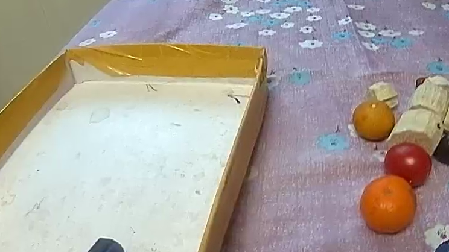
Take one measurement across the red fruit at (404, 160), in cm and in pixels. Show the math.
True span ≈ 3.3 cm
Edges: (387, 151), (430, 174)
Apparent span = √((430 − 387)² + (174 − 151)²) = 49 px
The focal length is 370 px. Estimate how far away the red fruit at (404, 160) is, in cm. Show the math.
Depth = focal length × true span / apparent span = 370 × 3.3 / 49 = 24.9 cm
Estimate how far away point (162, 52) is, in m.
0.347
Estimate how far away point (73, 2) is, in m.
1.278
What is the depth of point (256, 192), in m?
0.251
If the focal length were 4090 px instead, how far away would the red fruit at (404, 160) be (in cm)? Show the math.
Depth = focal length × true span / apparent span = 4090 × 3.3 / 49 = 275.4 cm
